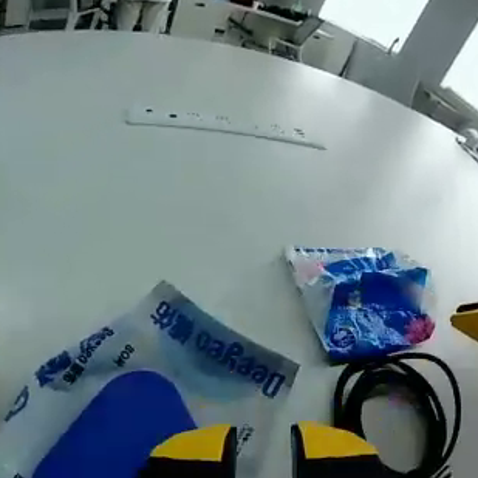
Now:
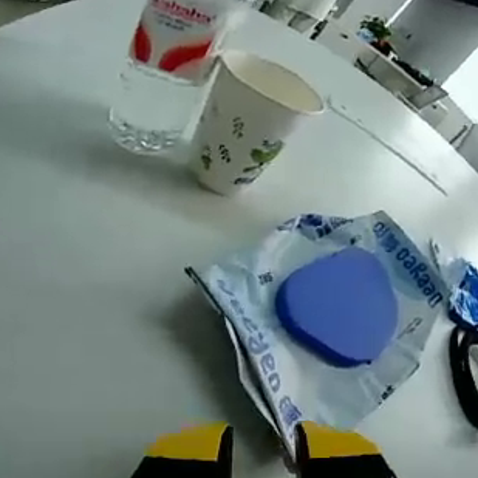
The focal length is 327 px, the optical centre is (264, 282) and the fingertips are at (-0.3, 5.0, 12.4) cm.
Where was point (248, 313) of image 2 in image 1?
out of view
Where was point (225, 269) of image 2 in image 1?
out of view
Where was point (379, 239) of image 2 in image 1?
[166, 329]
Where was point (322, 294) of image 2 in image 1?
[79, 476]
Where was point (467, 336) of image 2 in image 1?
[367, 374]
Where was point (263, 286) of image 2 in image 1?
out of view
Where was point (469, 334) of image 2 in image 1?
[370, 369]
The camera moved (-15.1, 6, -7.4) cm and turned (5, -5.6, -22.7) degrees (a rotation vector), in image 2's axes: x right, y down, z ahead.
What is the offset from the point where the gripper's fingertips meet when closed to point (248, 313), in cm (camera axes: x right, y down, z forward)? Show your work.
Same point in image 1: out of view, so can't triangulate
Estimated depth: about 16.0 cm
Right of the camera = (x - centre x) * depth / focal length = (248 - 264) * 16.0 / 327 = -0.8 cm
Down from the camera = (y - centre y) * depth / focal length = (313 - 282) * 16.0 / 327 = 1.5 cm
From the fingertips = (right, down, depth) - fingertips = (-0.8, 1.5, 16.0) - (-0.3, 5.0, 12.4) = (-0.5, -3.5, 3.6) cm
Between the fingers? no
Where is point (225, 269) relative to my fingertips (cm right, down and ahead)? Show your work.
Same point in image 1: out of view, so can't triangulate
Estimated depth: about 16.8 cm
Right of the camera = (x - centre x) * depth / focal length = (225 - 264) * 16.8 / 327 = -2.0 cm
Down from the camera = (y - centre y) * depth / focal length = (269 - 282) * 16.8 / 327 = -0.7 cm
From the fingertips = (right, down, depth) - fingertips = (-2.0, -0.7, 16.8) - (-0.3, 5.0, 12.4) = (-1.7, -5.7, 4.4) cm
Between the fingers? no
